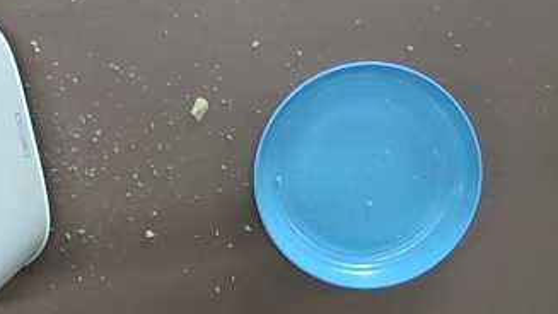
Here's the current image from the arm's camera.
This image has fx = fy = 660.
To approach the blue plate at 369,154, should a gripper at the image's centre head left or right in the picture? right
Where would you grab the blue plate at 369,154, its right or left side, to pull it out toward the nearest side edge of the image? right
